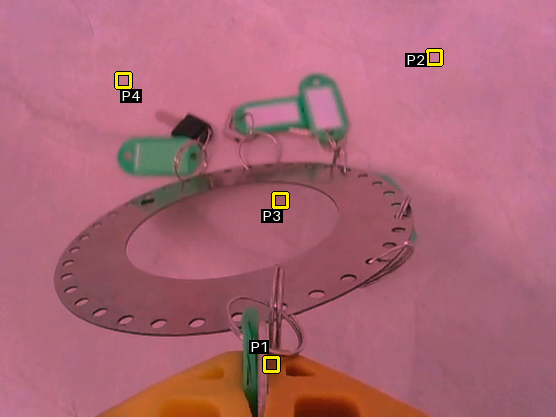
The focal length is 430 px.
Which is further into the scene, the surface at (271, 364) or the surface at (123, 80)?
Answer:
surface at (123, 80)
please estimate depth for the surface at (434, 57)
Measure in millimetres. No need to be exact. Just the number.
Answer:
263
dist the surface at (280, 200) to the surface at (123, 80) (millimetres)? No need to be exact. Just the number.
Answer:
133
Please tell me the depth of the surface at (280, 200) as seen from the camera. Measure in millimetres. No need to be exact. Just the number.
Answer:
230
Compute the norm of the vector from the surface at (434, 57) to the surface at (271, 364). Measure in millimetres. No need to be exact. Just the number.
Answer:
237
